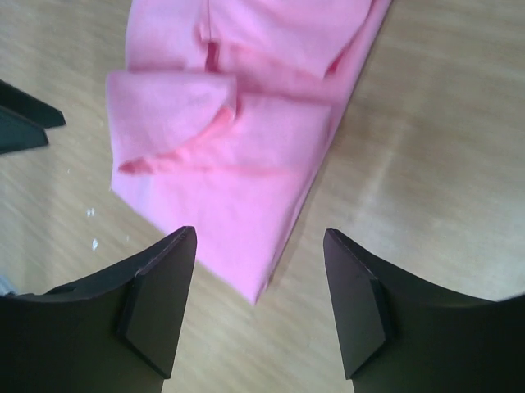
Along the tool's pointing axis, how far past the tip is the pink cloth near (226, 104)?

10.3 cm

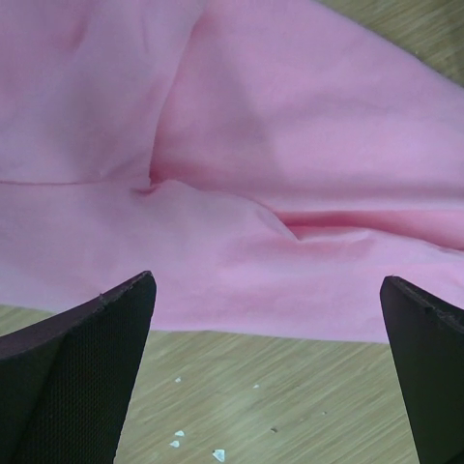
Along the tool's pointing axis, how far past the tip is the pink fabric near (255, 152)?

8.7 cm

